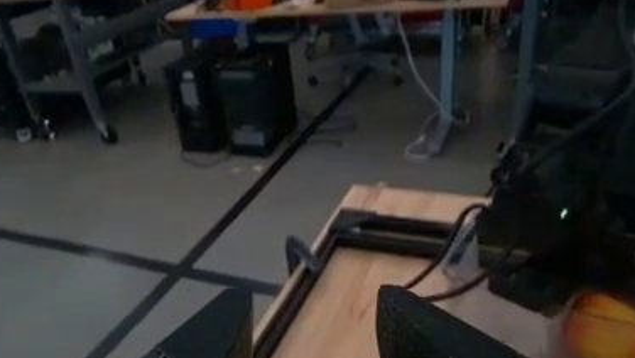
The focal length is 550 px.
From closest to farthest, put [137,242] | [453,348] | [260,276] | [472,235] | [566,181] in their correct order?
[453,348], [566,181], [472,235], [260,276], [137,242]

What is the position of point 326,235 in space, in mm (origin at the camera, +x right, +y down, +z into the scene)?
(13, 88, 843)

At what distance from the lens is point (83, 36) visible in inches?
135.65

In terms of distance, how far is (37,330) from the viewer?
2012 mm

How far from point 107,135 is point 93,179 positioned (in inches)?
20.80

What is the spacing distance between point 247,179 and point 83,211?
888mm

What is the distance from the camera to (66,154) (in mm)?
3525

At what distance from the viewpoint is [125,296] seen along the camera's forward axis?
7.056ft

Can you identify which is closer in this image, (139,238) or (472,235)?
(472,235)

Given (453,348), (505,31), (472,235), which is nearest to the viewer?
(453,348)

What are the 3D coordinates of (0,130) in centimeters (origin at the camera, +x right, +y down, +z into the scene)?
(-242.2, -37.2, 402.6)

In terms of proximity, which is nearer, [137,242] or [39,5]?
[137,242]

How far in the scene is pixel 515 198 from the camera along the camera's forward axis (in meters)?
0.491

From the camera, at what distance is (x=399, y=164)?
115.86 inches

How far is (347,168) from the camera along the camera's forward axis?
298.6 centimetres

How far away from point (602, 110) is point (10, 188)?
3.372 m

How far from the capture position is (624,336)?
0.557 meters

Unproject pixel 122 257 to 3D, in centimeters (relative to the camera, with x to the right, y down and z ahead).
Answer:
(-88.6, 35.5, 240.1)

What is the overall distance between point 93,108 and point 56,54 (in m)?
0.517

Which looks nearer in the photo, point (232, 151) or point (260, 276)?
point (260, 276)

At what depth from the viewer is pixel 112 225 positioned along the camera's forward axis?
2658 millimetres

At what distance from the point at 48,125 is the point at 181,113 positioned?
109.9cm

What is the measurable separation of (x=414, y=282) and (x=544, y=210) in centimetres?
29.5
